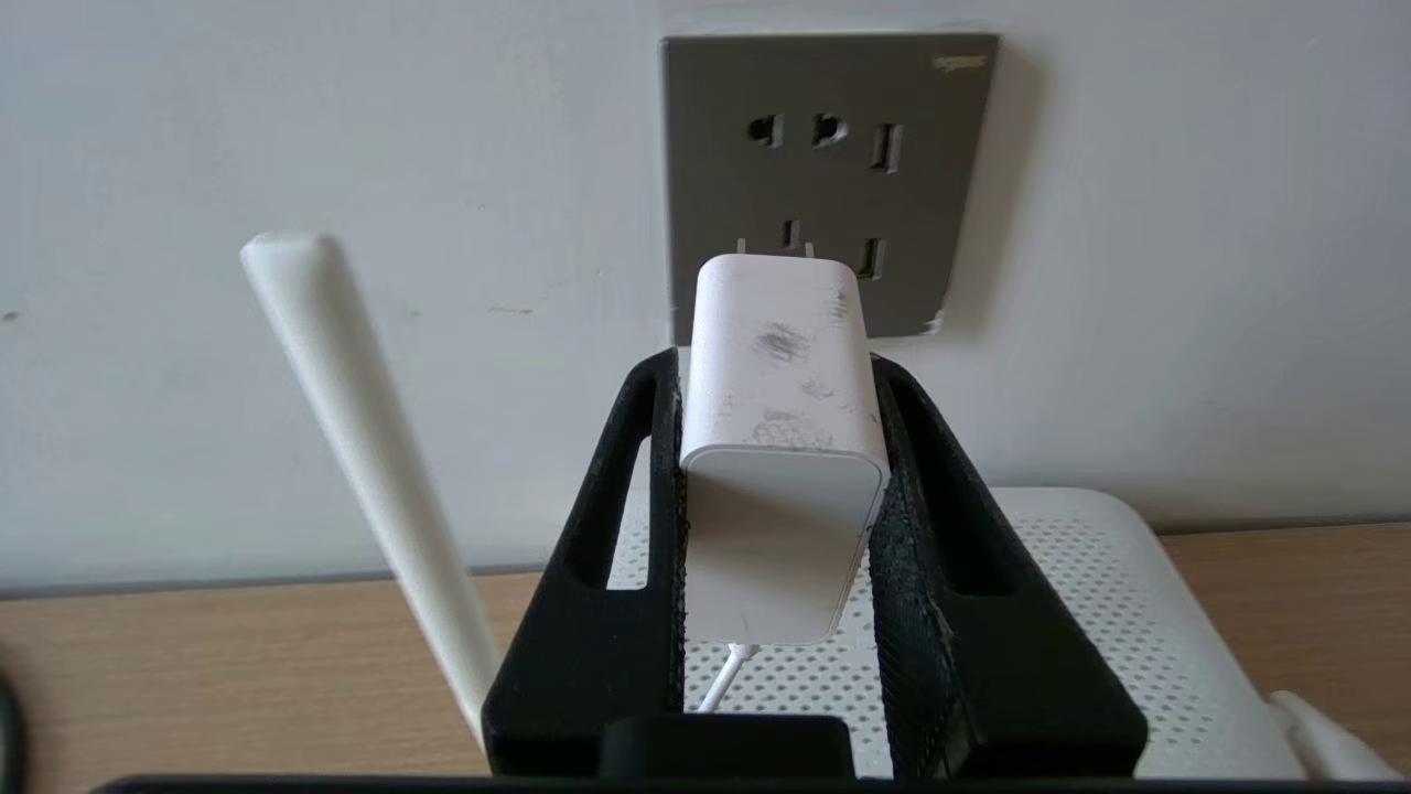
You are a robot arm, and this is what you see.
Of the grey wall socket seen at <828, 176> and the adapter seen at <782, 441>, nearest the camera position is the adapter.
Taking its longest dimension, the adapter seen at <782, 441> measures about 68 mm.
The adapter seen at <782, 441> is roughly 27 mm across.
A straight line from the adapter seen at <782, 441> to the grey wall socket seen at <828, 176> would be 123 mm long.
